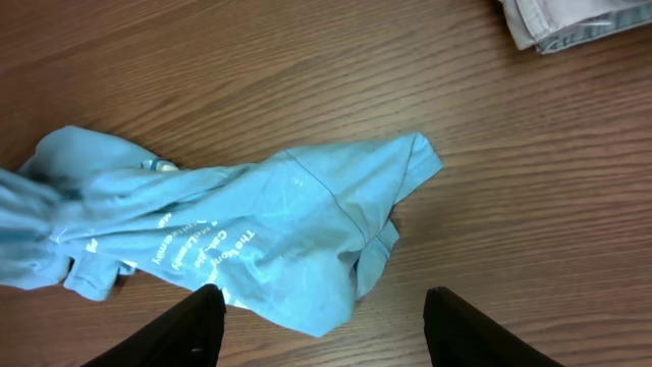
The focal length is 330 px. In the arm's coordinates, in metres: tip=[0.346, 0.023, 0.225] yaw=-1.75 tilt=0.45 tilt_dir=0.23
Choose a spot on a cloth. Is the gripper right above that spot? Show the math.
Cloth: pixel (272, 228)
Going straight down, the gripper lands at: (368, 215)
Gap right in the image ≈ -0.092 m
Gap up in the image ≈ -0.016 m
Image right, in the arm's axes = (cos(yaw), sin(yaw)) = (cos(-1.75), sin(-1.75)) = (-0.178, -0.984)
Image up, in the arm's axes = (-sin(yaw), cos(yaw)) = (0.984, -0.178)
Move = gap right × image right + gap up × image up = -0.092 × (-0.178, -0.984) + (-0.016) × (0.984, -0.178) = (0.001, 0.093) m
Goal = tip + move = (0.346, 0.023) + (0.001, 0.093) = (0.347, 0.116) m
Distance to move = √(0.001² + 0.093²) = 0.093 m
Lined up (within 0.02 m)? 0.093 ≥ 0.02, so no
